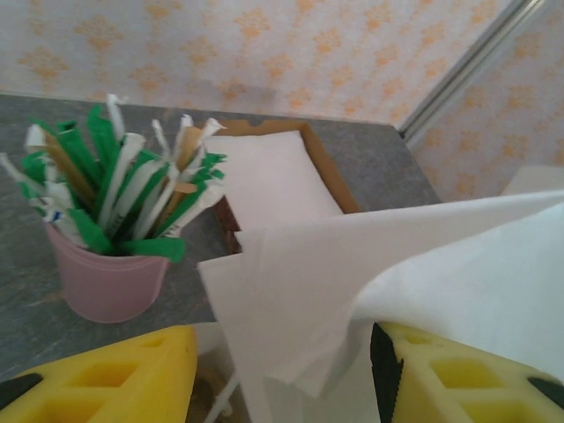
| the spot at pixel (x=246, y=193) ↔ the brown tray near (x=330, y=172) distance | 16.7 cm |
| camera range to the brown tray near (x=330, y=172) | 59.5 cm |
| spatial distance the spot at pixel (x=113, y=263) to the spot at pixel (x=414, y=58) | 69.0 cm |
| Distance (the spot at pixel (x=119, y=87), the spot at pixel (x=303, y=85)) | 33.2 cm |
| the spot at pixel (x=113, y=263) camera range | 27.0 cm |
